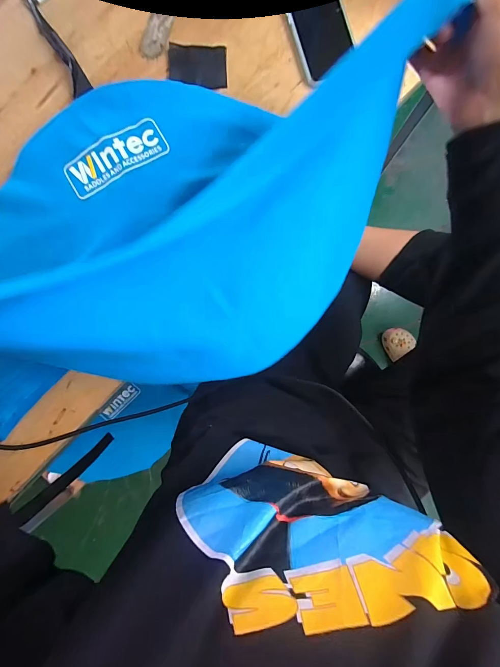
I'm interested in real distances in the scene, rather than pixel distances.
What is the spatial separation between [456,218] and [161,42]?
17.61 inches

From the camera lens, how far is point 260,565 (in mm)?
187

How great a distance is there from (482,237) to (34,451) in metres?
0.55

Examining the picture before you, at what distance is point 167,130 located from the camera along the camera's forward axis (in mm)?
376

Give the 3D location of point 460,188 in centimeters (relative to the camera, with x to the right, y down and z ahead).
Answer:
(18.2, -12.5, 26.8)

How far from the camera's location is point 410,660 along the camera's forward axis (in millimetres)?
135

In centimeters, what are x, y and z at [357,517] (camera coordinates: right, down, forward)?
(7.6, 13.1, 22.0)

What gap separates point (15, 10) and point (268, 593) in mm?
707

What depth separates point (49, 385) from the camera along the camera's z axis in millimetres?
397

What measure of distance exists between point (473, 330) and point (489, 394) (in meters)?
0.06

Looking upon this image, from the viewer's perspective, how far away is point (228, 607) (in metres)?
0.17

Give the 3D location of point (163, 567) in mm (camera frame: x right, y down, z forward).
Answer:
(-52, 140, 185)

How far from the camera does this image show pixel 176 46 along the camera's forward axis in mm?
416

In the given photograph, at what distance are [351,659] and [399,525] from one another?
3.64 inches

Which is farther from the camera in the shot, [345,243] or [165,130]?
[165,130]

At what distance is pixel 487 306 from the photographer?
274mm

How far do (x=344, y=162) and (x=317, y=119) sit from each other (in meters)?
0.04

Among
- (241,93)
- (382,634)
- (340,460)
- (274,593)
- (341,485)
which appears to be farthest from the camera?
(241,93)

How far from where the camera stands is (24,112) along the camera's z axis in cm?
42.1

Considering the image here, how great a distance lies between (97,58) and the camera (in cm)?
41.6

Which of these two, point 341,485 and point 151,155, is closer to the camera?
point 341,485

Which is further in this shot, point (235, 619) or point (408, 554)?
point (408, 554)

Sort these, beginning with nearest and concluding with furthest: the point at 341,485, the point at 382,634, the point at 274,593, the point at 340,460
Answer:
the point at 382,634, the point at 274,593, the point at 341,485, the point at 340,460
